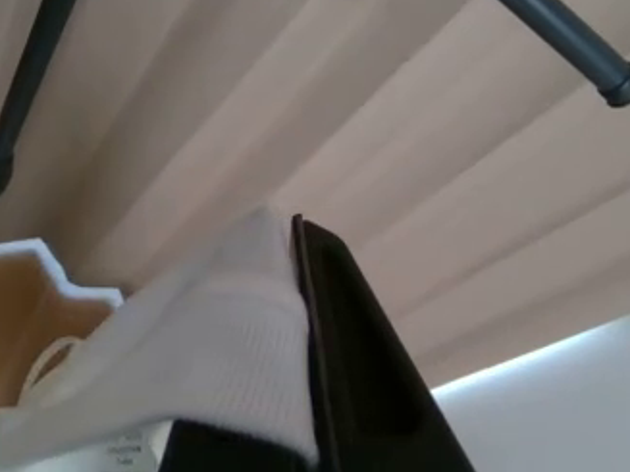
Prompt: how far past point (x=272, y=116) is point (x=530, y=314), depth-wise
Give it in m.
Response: 0.227 meters more distance.

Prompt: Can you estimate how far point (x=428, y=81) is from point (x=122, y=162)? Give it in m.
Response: ~0.523 meters

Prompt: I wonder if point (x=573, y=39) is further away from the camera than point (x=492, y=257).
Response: no

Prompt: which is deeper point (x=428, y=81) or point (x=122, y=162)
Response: Point (x=122, y=162) is the more distant one.

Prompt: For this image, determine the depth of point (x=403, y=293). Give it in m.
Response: About 1.184 meters from the camera.

